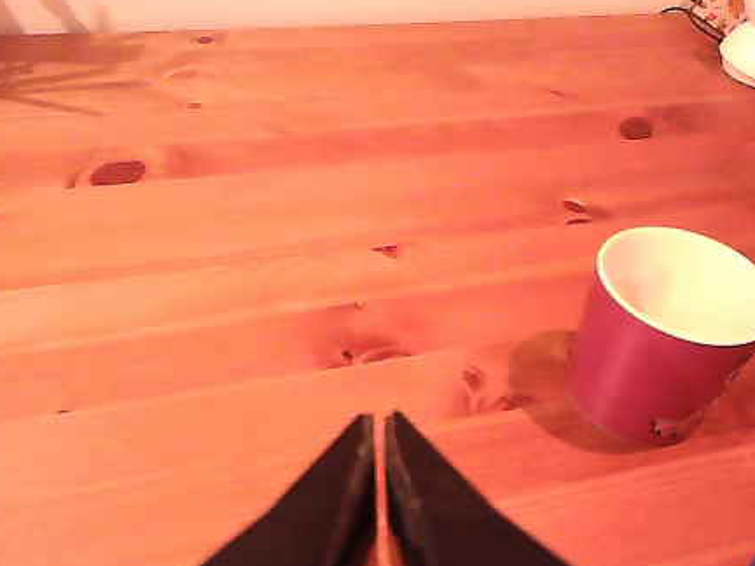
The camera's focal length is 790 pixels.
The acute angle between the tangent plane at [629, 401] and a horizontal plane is 81 deg.
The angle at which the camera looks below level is 40 deg.
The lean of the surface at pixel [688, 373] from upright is 5 deg.
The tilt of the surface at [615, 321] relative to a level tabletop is 86 deg.
